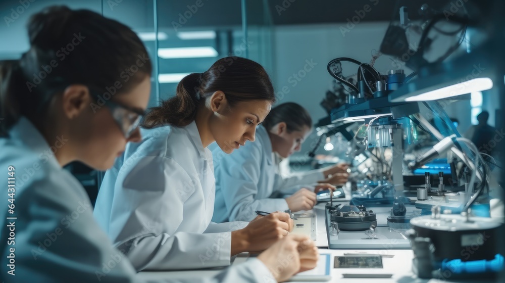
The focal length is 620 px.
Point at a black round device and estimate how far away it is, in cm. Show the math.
Location: (353, 218)
Endpoints: (330, 216), (376, 219)
Span in the image = √((376 - 330)² + (219 - 216)²) = 46 px
Physical span ≈ 13.3 cm
Distance from the camera = focal length × physical span / span in the image = 620 × 13.3 / 46 = 179.3 cm
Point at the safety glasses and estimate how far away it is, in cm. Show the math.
Location: (123, 115)
Endpoints: (90, 89), (138, 127)
Span in the image = √((138 - 90)² + (127 - 89)²) = 61 px
Physical span ≈ 12.0 cm
Distance from the camera = focal length × physical span / span in the image = 620 × 12.0 / 61 = 122.0 cm
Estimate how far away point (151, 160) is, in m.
1.47
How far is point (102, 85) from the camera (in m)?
1.17
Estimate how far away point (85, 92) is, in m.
1.15
